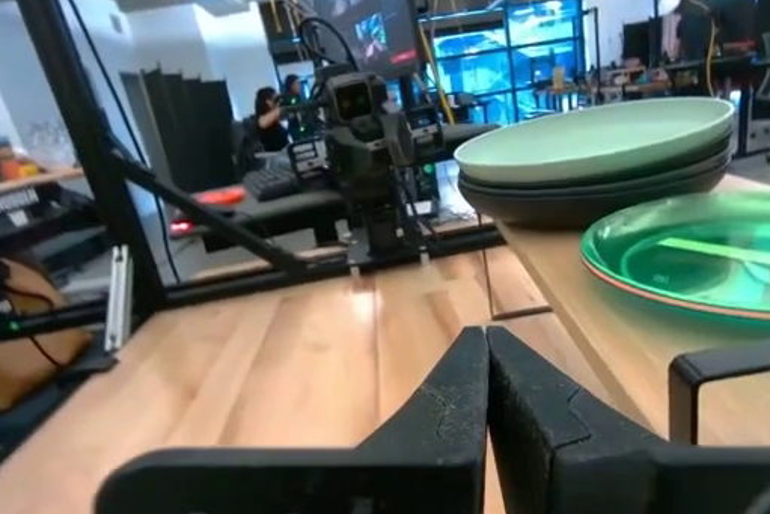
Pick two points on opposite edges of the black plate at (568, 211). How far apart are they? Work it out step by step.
Real span ≈ 15.0 cm
Opposite edges: (475, 208), (706, 191)
Span in pixels = √((706 - 475)² + (208 - 191)²) = 232 px
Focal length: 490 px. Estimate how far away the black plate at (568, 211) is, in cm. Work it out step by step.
Depth = focal length × real span / span in pixels = 490 × 15.0 / 232 = 31.7 cm
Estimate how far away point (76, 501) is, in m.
0.37
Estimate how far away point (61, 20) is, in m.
0.61
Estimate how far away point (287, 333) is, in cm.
59.1
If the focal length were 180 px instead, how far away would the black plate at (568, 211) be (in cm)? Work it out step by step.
Depth = focal length × real span / span in pixels = 180 × 15.0 / 232 = 11.6 cm
